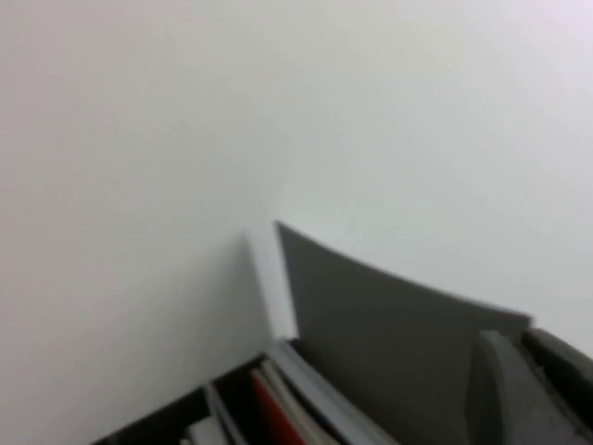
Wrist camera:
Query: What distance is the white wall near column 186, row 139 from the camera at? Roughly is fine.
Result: Looks like 40 centimeters.
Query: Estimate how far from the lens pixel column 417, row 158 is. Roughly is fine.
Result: That's 50 centimeters.
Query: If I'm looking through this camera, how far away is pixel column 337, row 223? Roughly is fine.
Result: 48 centimeters from the camera.
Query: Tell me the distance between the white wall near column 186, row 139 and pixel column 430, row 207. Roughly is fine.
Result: It's about 24 centimeters.
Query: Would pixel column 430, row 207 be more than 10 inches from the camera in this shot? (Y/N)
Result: Y
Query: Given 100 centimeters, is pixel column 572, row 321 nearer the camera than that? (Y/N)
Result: Y
